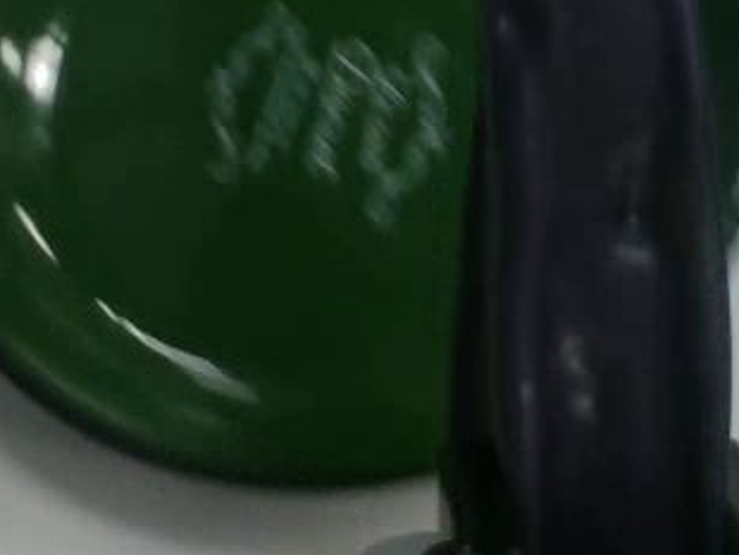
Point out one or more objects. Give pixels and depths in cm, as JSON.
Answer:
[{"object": "eggplant", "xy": [594, 237], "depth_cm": 15.9}, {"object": "green plate", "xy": [141, 141], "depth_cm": 37.3}]

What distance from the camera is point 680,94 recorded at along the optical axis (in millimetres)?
163

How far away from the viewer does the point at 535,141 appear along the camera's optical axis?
0.161 meters

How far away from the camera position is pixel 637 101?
0.162 meters

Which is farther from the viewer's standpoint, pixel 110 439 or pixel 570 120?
pixel 110 439

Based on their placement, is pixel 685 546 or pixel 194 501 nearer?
pixel 685 546

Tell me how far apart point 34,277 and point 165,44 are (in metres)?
0.073

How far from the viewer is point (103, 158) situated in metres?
0.373

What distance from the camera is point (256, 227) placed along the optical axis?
367mm

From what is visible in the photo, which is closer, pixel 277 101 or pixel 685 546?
pixel 685 546

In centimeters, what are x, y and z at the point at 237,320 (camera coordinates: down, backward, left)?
(1.1, -35.9, 3.3)

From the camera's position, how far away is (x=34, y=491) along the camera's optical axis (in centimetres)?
35.4

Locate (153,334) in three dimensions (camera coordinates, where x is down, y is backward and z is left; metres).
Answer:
(0.014, -0.356, 0.053)

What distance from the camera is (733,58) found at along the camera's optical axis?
0.359m

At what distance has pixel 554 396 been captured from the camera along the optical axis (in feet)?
0.512

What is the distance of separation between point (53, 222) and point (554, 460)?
0.774ft

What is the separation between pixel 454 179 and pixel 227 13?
0.076m

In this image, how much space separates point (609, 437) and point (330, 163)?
22.4cm
